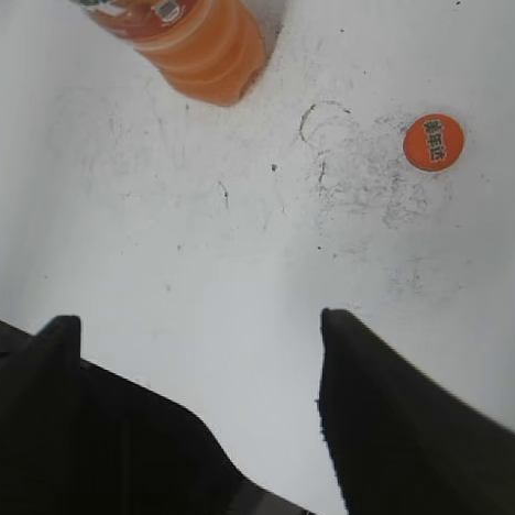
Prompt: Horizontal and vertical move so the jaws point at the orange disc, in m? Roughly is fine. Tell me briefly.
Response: About 0.13 metres to the right and 0.00 metres up.

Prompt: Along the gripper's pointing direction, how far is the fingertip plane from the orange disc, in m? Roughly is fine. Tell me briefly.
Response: Roughly 0.18 metres.

